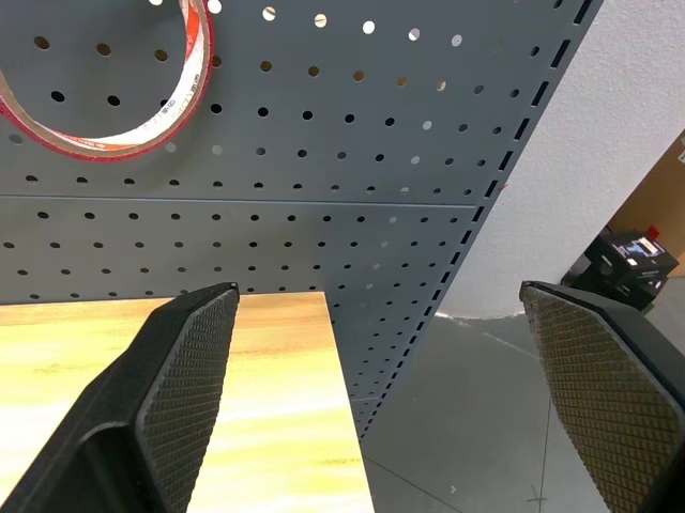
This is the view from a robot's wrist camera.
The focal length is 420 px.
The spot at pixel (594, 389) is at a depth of 7.6cm.
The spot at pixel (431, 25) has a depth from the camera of 21.3cm.
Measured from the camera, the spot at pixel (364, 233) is 32.8cm away.
